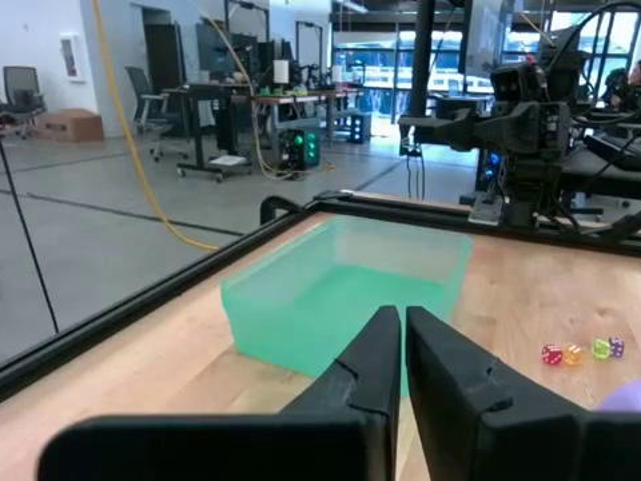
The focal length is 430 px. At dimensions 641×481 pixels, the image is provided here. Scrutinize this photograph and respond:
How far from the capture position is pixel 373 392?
6.4 centimetres

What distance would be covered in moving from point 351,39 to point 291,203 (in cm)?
470.8

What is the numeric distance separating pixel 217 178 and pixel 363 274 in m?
4.21

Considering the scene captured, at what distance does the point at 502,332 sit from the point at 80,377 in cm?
39.6

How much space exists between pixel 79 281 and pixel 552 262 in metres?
2.38

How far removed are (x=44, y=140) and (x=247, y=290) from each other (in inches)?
253.42

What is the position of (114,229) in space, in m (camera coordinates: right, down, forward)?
(-1.423, -0.077, 3.144)

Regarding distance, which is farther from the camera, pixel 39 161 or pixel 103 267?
pixel 39 161

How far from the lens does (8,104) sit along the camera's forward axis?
5.67m

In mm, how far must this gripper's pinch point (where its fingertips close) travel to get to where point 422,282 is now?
457

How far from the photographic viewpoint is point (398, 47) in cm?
477.2

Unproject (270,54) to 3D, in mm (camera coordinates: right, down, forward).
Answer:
(-485, -1847, 4362)

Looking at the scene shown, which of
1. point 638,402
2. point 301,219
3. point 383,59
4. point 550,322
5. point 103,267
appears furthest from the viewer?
point 383,59

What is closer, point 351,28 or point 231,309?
point 231,309

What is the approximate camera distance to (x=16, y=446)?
31.2cm

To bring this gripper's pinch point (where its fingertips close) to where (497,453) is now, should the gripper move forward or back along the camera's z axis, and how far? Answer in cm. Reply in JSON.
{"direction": "back", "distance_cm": 5.7}

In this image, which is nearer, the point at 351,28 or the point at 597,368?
the point at 597,368

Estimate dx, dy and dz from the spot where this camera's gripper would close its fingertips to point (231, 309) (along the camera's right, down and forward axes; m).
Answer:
(-0.097, 0.040, 0.280)

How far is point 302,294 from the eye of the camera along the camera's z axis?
0.52 meters

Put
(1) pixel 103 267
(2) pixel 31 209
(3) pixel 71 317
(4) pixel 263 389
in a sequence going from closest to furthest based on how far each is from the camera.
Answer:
(4) pixel 263 389 → (3) pixel 71 317 → (1) pixel 103 267 → (2) pixel 31 209

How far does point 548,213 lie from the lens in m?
0.70

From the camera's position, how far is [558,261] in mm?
613

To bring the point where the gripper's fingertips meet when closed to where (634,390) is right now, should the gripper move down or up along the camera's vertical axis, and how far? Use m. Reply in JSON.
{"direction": "down", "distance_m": 0.067}

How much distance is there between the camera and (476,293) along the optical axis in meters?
0.52

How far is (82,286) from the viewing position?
2.32 meters

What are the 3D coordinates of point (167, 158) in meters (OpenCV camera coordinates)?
(-1.799, -0.975, 5.335)

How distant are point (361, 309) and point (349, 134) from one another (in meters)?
4.97
